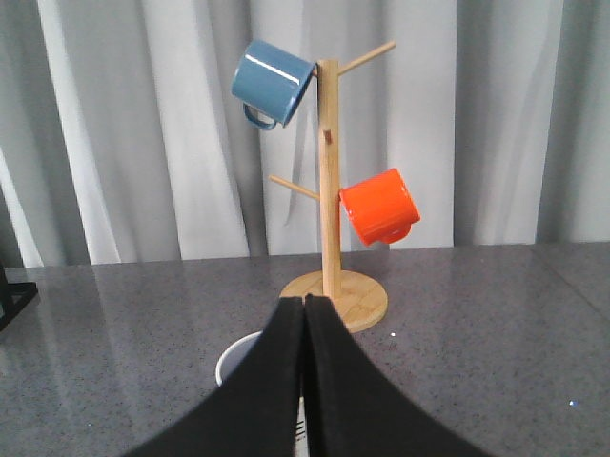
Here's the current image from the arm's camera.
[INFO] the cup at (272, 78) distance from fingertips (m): 0.38
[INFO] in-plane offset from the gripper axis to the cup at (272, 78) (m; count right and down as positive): -0.03, -0.04
